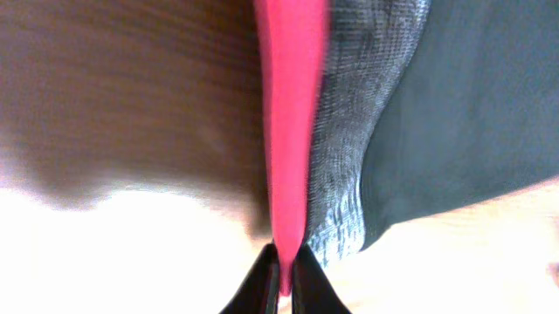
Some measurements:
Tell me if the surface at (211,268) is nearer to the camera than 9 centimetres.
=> No.
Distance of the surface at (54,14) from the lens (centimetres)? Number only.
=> 7.0
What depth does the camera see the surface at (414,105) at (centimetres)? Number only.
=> 13.7
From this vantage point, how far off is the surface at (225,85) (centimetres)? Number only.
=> 9.4
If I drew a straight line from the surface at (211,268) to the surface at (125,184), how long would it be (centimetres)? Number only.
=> 5.2
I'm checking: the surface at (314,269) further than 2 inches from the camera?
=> Yes.
